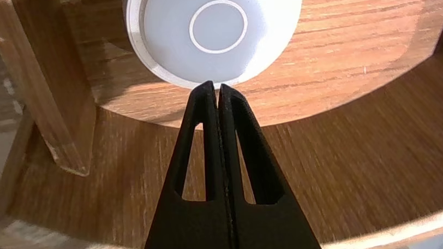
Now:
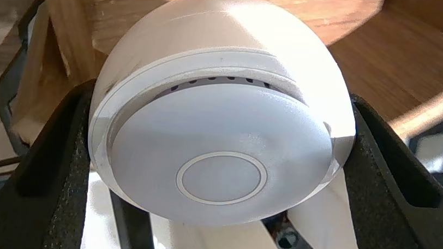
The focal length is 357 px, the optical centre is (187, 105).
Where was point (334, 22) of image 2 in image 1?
[375, 69]
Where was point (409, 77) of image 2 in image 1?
out of view
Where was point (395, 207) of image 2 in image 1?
on the gripper
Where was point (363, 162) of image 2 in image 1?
on the gripper
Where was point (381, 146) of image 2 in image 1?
on the gripper
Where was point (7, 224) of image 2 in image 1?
on the gripper
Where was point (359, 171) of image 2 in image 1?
on the gripper
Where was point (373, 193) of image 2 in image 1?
on the gripper
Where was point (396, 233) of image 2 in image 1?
on the gripper
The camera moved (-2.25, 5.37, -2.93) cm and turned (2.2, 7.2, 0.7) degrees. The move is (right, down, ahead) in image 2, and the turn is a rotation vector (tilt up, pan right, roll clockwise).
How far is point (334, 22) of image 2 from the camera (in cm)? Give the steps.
Same point in image 1: (375, 69)
Lens distortion: small
Without the rotation = (375, 69) rotated by (-2.2, -7.2, -0.7) degrees = (320, 83)
Parallax in y = 83 - 22 = 61 px
Pixels from centre = 83 - 105 = -22 px
Depth = (focal length * move down - pixels from centre * move ahead) / parallax = (357 * 5.37 - (-22) * (-2.93)) / 61 = (1917.09 - 64.46) / 61 = 1852.63 / 61 = 30.4 cm
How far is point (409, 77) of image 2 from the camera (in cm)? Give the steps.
Same point in image 1: out of view, so can't triangulate
Estimated depth ≈ 25.1 cm
